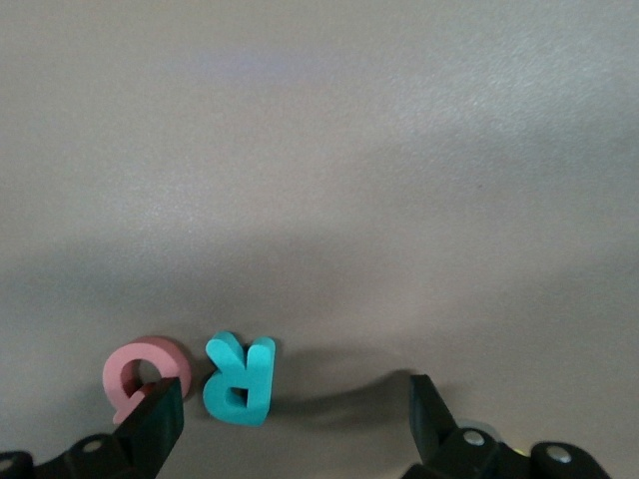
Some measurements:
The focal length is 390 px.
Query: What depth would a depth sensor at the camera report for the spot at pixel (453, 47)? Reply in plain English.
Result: Its depth is about 5.3 inches.
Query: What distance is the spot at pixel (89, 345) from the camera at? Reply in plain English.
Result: Maybe 6.3 inches.
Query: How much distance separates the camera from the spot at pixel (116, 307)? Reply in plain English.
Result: Approximately 6.2 inches.
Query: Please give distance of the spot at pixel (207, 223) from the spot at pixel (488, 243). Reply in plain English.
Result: About 4.2 inches.
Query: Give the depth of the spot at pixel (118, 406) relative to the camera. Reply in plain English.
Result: 6.1 inches or so.
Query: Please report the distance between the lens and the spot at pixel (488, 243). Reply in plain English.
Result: Depth: 5.6 inches.
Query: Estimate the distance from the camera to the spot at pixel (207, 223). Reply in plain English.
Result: Approximately 5.9 inches.
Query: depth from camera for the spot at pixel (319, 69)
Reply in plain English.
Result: Looks like 5.5 inches.
